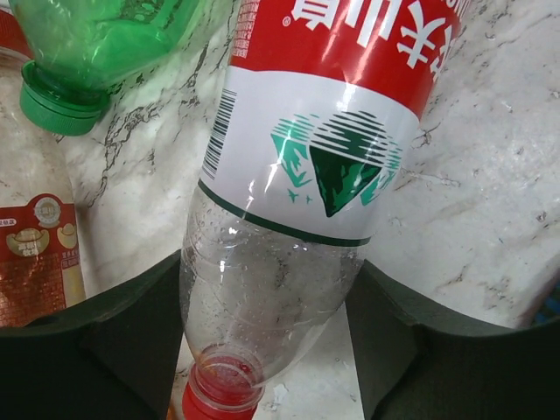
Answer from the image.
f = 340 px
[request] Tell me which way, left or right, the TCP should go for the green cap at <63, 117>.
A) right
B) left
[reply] B)
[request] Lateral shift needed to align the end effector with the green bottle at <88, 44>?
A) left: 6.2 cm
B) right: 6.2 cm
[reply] A)
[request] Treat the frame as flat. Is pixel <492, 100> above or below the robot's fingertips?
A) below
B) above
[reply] B)
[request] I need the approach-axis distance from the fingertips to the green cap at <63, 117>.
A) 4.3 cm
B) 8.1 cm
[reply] A)
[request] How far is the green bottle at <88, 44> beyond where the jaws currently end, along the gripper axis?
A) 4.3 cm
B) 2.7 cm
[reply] A)
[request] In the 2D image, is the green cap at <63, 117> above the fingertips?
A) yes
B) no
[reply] A)
